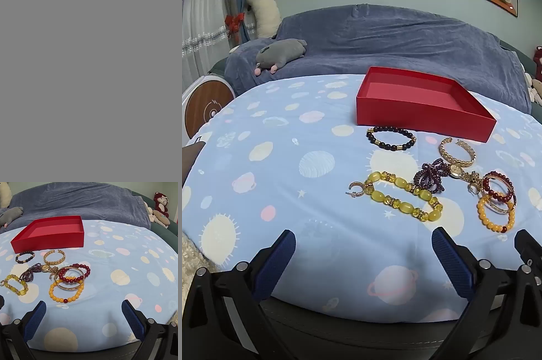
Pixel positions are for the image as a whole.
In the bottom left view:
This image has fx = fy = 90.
If I'm looking through this camera, how far away is the point at (97, 317)? Round it. Spell it out.
=> Fourteen centimetres
What's the distance from my viewpoint to the point at (37, 227)? Round it. Spell it out.
=> Forty centimetres
Which is closer to the camera if you compare the point at (151, 326) and the point at (123, 292)?
=> The point at (151, 326)
how far away is the point at (69, 297) from the camera in this shot
Round it. Spell it out.
=> Sixteen centimetres
